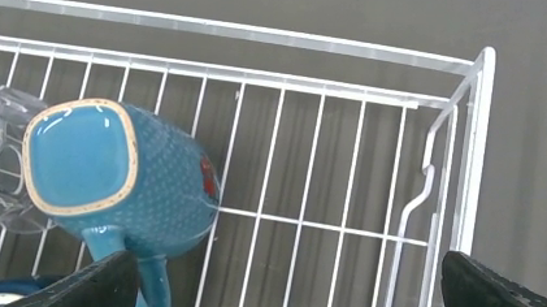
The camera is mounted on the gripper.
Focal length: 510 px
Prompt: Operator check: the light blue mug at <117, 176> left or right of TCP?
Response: left

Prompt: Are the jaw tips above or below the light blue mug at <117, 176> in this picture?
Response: below

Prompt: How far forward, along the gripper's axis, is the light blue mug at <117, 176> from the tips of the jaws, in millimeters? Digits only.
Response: 63

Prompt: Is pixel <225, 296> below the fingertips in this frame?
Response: yes

